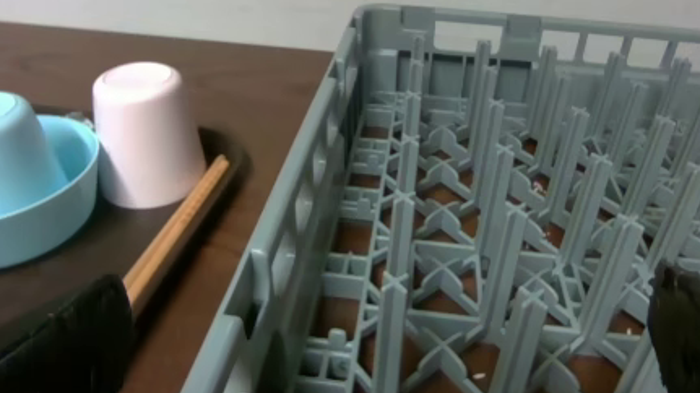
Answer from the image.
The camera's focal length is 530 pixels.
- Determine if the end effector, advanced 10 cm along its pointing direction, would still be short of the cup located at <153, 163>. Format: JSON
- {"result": true}
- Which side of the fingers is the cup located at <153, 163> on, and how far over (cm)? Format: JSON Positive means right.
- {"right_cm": -15.1}
